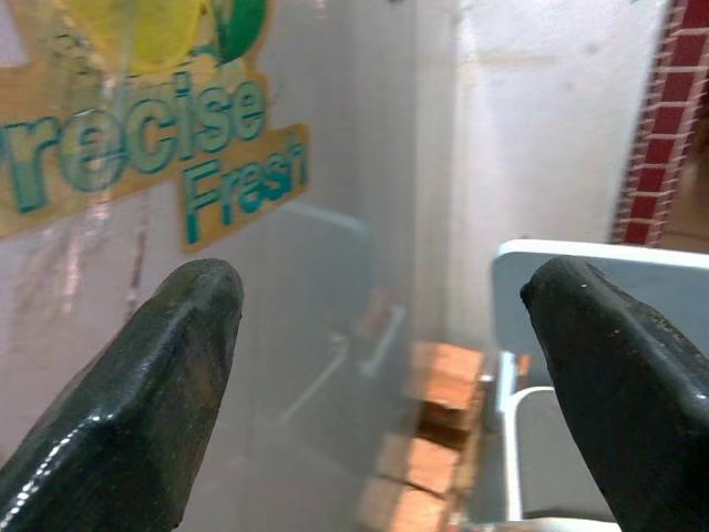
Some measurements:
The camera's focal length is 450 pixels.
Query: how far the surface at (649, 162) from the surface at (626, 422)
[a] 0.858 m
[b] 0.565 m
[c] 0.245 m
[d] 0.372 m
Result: a
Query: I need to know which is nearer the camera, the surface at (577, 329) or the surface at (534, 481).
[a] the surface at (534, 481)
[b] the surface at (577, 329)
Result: b
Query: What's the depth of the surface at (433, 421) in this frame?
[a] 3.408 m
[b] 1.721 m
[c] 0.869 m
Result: c
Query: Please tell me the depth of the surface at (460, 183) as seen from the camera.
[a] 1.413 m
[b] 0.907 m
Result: b
